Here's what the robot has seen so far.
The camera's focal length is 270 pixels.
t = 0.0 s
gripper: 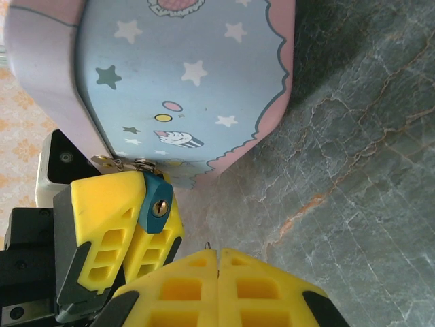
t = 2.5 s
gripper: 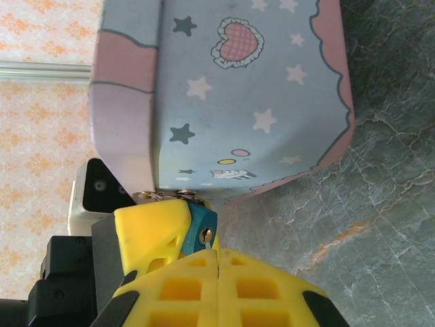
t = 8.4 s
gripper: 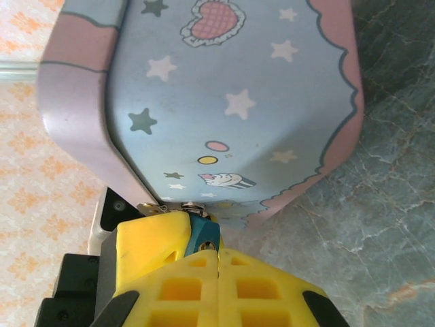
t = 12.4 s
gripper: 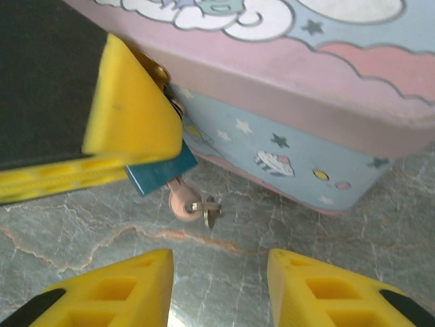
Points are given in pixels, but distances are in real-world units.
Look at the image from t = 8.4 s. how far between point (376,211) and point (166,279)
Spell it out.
thirteen centimetres
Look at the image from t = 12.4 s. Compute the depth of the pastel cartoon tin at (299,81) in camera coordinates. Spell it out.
six centimetres
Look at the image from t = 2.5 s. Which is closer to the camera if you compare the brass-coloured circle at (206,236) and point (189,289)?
point (189,289)
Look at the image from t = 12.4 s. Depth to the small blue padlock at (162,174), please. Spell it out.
nine centimetres
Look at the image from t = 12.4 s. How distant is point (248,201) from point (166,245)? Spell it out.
six centimetres
